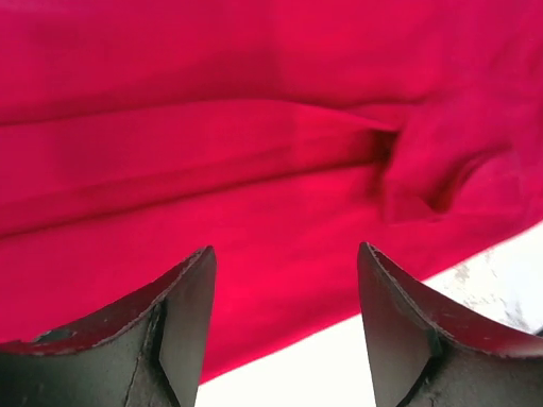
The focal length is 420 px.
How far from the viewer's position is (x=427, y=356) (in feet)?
0.244

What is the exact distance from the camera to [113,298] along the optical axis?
20.9 cm

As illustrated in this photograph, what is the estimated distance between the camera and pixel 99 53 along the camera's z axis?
0.182 meters

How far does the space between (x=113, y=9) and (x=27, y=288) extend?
12.9cm

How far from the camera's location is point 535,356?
0.136ft

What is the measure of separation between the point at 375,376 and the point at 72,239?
0.147 meters

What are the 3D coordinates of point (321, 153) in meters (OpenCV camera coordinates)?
(0.030, -0.029, 0.246)

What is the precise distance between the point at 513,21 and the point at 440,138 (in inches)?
4.36

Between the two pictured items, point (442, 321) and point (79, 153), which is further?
point (79, 153)

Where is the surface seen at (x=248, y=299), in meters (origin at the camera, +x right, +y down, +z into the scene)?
(-0.014, 0.056, 0.245)

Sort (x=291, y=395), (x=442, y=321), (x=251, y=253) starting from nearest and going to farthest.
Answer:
(x=442, y=321) < (x=251, y=253) < (x=291, y=395)

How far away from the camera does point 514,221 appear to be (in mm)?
351

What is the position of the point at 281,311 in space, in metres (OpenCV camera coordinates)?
(0.006, 0.067, 0.258)

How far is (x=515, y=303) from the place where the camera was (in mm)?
401

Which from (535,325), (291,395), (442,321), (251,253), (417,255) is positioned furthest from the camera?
(535,325)

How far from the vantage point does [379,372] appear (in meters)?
0.113

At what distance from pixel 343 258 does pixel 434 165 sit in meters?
0.096

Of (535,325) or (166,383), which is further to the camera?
(535,325)

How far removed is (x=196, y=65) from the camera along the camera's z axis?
0.201 m

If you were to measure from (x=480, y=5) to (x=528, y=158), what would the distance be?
14.3 cm

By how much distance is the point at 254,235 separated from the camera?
239mm

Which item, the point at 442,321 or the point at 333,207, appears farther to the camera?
the point at 333,207

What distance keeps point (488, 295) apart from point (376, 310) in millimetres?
312
